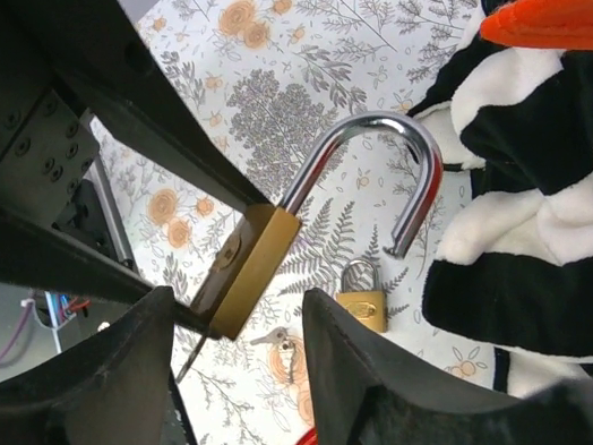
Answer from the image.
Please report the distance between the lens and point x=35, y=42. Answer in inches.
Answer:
~4.9 in
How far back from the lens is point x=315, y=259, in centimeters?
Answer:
~41.6 cm
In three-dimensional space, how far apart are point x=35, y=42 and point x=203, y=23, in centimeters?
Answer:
~46.5 cm
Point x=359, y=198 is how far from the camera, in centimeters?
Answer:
~41.4 cm
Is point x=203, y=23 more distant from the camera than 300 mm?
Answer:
yes
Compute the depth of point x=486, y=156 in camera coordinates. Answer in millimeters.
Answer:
~306 mm
